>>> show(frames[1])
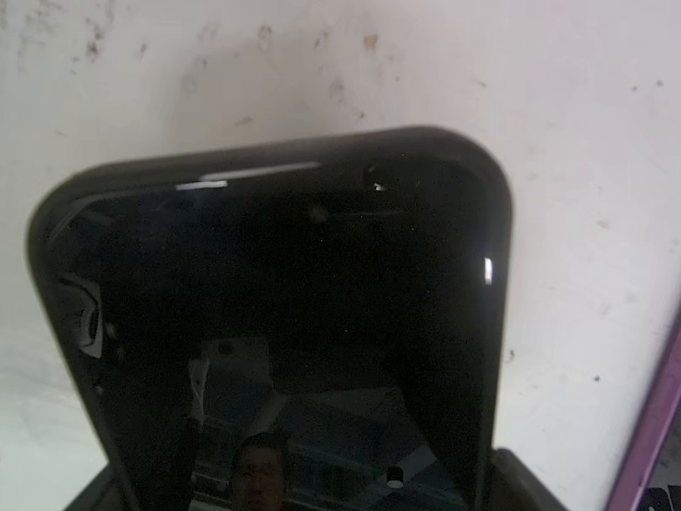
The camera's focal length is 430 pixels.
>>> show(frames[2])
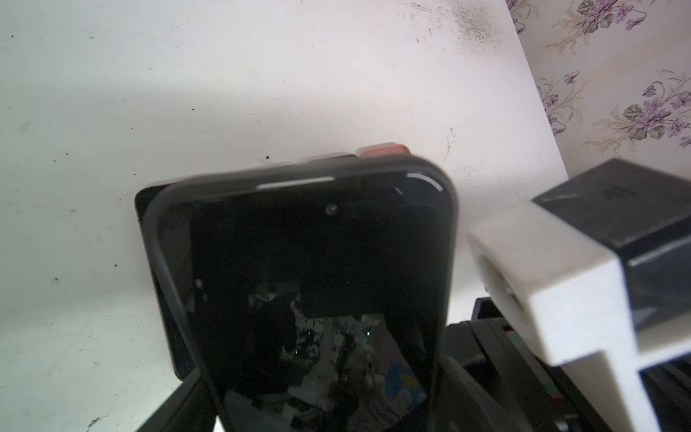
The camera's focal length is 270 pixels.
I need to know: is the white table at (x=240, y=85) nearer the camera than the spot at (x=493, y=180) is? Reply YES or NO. YES
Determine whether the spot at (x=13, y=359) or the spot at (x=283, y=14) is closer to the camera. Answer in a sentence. It looks like the spot at (x=13, y=359) is nearer.
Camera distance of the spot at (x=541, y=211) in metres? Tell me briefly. Depth: 0.094 m.
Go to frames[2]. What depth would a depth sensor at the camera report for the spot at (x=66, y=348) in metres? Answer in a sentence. Its depth is about 0.175 m.
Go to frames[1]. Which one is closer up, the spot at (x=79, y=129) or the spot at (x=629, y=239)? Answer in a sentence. The closer one is the spot at (x=79, y=129).
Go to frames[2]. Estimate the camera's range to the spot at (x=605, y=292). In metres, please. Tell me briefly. Somewhere near 0.073 m.
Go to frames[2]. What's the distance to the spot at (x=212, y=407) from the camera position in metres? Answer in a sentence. It's about 0.084 m away.
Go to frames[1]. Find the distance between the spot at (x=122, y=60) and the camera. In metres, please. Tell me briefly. Somewhere near 0.096 m.
